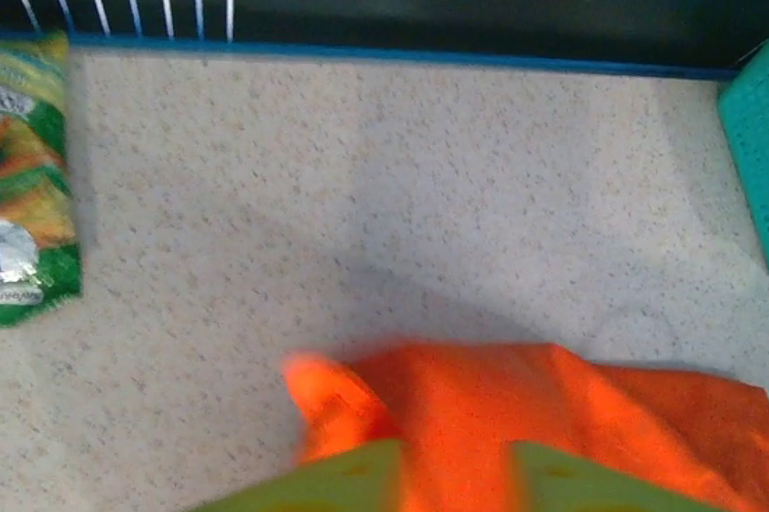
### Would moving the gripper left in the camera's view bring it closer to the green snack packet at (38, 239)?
yes

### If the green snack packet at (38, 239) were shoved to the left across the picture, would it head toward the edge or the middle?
the edge

